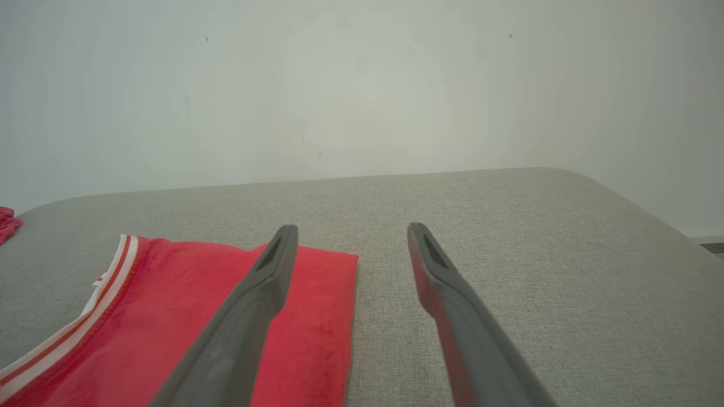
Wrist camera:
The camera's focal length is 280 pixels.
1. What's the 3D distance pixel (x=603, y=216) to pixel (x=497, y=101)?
Around 33.7 cm, point to point.
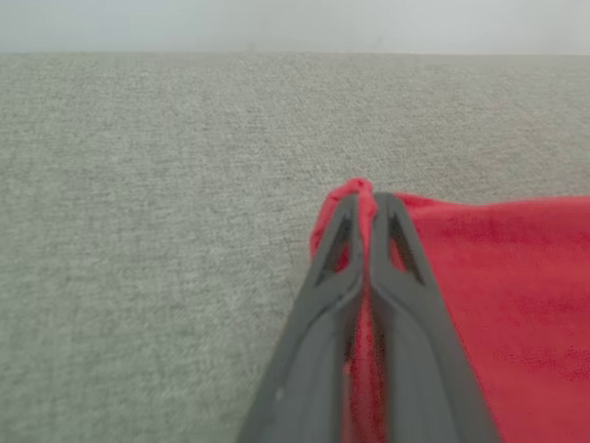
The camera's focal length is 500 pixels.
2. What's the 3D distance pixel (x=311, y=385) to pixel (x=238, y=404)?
Around 3.4 cm, point to point.
